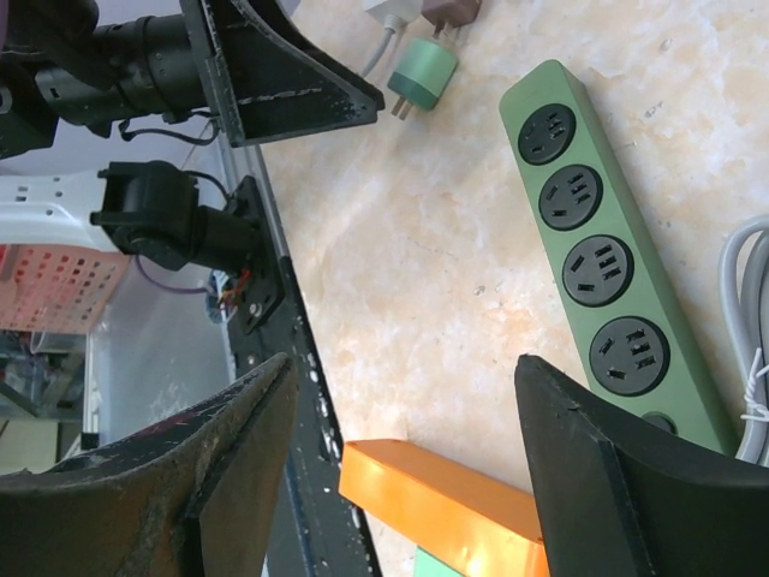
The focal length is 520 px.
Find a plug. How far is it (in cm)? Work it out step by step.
Pixel: (428, 65)
Opposite edges: (398, 118), (438, 45)
Span in pixels = sqrt((438 - 398)^2 + (118 - 45)^2) = 83 px
Real span: about 6.3 cm
Distance = focal length * real span / span in pixels = 520 * 6.3 / 83 = 39.5 cm
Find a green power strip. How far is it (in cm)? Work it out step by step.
Pixel: (641, 354)
Opposite edges: (560, 291), (656, 250)
Span in pixels = sqrt((656 - 560)^2 + (291 - 250)^2) = 104 px
Real span: about 4.9 cm
Distance = focal length * real span / span in pixels = 520 * 4.9 / 104 = 24.5 cm
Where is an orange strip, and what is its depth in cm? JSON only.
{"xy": [466, 517], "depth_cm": 24.5}
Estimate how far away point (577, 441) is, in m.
0.095
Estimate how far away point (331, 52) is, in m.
0.557
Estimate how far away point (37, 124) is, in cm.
32.8
